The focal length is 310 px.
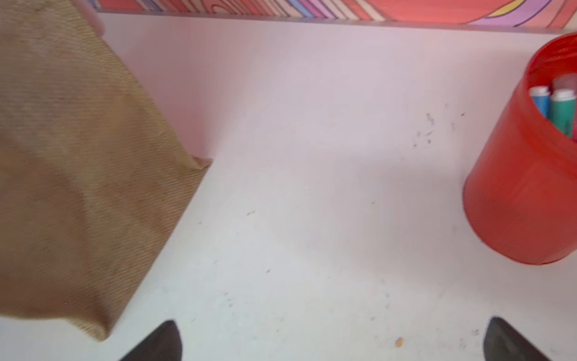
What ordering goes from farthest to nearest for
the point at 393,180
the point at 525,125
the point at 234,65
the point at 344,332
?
the point at 234,65, the point at 393,180, the point at 344,332, the point at 525,125

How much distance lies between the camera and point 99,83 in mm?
265

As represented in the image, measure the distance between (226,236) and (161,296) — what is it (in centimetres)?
7.8

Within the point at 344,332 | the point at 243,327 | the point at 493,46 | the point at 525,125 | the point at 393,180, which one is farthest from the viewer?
the point at 493,46

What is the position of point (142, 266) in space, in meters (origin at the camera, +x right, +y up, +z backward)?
(-0.138, -0.077, -0.333)

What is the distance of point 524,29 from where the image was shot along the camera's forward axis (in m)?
0.391

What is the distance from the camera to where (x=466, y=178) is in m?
0.307

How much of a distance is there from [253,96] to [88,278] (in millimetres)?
257

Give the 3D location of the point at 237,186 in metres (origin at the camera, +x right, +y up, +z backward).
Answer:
(-0.055, -0.005, -0.368)

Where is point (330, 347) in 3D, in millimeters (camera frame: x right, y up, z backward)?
(38, -133, -273)

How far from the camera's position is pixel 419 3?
1.413 feet

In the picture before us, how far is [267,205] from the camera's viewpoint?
34.8 cm

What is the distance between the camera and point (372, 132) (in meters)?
0.361

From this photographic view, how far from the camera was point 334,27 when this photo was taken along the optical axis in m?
0.464

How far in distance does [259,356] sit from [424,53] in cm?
38.9

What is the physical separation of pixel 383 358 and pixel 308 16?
47.7 cm

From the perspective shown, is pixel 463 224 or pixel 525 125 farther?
pixel 463 224

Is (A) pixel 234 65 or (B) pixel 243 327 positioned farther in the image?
(A) pixel 234 65

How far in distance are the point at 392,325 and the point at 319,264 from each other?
83mm

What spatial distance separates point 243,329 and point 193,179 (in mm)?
162

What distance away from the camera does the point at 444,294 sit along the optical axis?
0.266m

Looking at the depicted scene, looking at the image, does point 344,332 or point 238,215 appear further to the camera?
point 238,215

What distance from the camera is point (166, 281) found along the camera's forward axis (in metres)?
0.338
